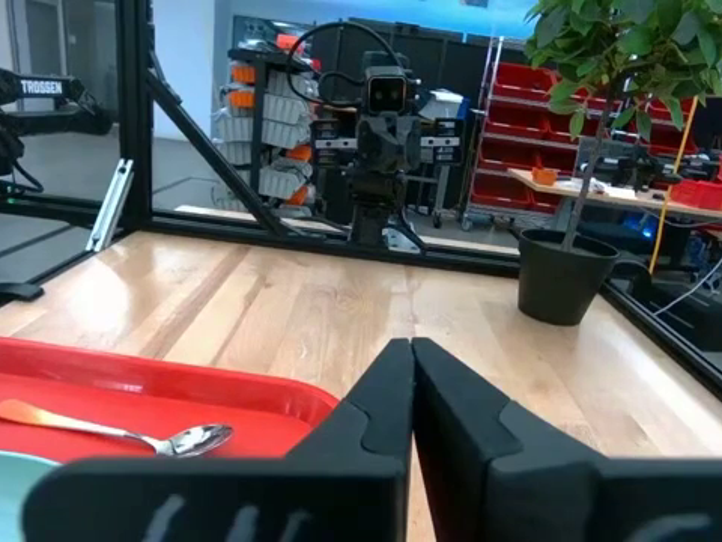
what depth is the surface at <721, 447> at
No need to be exact. Reply in plain English.
=> It's about 0.4 m away.
hey which is further back, the surface at <253, 116> or the surface at <406, 21>
Reply in plain English.
=> The surface at <406, 21>, by depth.
Looking at this photo, what's the depth of the surface at <54, 30>? No need to be exact. Reply in plain English.
=> Close to 4.4 m.
I'd like the distance from the camera to the surface at <688, 29>. No need to be exact. Reply in plain English.
=> Somewhere near 0.4 m.
How much is the distance from the surface at <721, 447> to the surface at <698, 300>? No need to be exact. Reply in plain English.
=> Roughly 2.8 m in a straight line.
How much distance lies between the surface at <253, 116> and the surface at <609, 389>, point to point? No need to be exact. Reply in plain English.
=> Close to 2.5 m.
